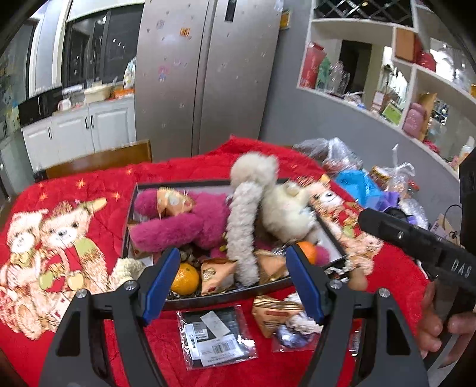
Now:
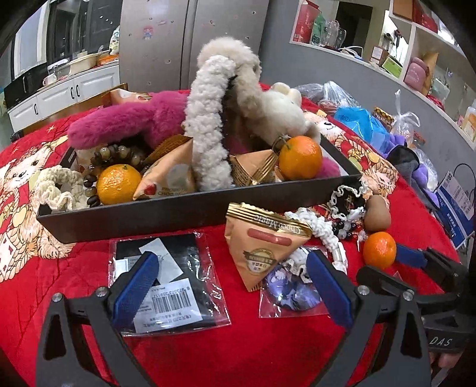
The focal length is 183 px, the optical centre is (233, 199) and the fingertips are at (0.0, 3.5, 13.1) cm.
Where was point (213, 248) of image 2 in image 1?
[246, 315]
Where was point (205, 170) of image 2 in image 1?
[242, 273]
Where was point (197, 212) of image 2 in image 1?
[237, 298]
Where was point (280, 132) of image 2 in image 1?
[291, 237]
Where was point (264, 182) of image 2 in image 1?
[277, 279]
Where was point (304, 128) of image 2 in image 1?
[308, 230]
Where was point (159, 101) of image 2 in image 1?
[207, 215]
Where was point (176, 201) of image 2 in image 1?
[227, 295]
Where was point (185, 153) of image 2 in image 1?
[232, 269]
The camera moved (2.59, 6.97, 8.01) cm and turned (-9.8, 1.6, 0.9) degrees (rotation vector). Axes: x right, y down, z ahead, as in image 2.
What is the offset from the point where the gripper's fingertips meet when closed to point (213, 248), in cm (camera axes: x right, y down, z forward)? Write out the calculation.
Same point in image 1: (246, 315)
Lens distortion: too large to triangulate
Depth by eye ≈ 13.1 cm
Right of the camera ≈ -1.4 cm
Down from the camera ≈ 3.7 cm
Offset = (right, down, depth) - fingertips = (-1.4, 3.7, 13.1) - (0.0, 3.5, 13.1) = (-1.4, 0.2, 0.0) cm
If I closed now, would that point be between the fingertips? yes
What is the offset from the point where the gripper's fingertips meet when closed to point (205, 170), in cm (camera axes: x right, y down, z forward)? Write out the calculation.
Same point in image 1: (242, 273)
Lens distortion: too large to triangulate
Depth by eye ≈ 12.8 cm
Right of the camera = (x - centre x) * depth / focal length = (205 - 233) * 12.8 / 183 = -2.0 cm
Down from the camera = (y - centre y) * depth / focal length = (170 - 199) * 12.8 / 183 = -2.0 cm
Offset = (right, down, depth) - fingertips = (-2.0, -2.0, 12.8) - (0.0, 3.5, 13.1) = (-2.0, -5.5, -0.3) cm
If I closed now, would that point be between the fingertips? no
